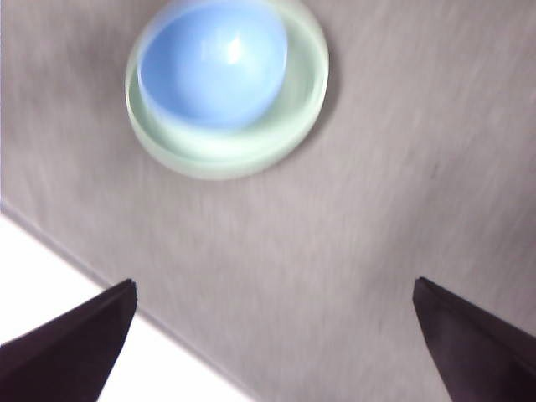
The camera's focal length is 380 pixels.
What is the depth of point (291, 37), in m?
0.38
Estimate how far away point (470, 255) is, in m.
0.32
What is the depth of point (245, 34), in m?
0.37
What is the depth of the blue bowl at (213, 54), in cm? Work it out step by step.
Physical span ≈ 13.4 cm
Edge pixels: (138, 64), (285, 64)
Span in pixels = 285 - 138 = 147 px
Depth = focal length * physical span / span in pixels = 380 * 13.4 / 147 = 34.6 cm
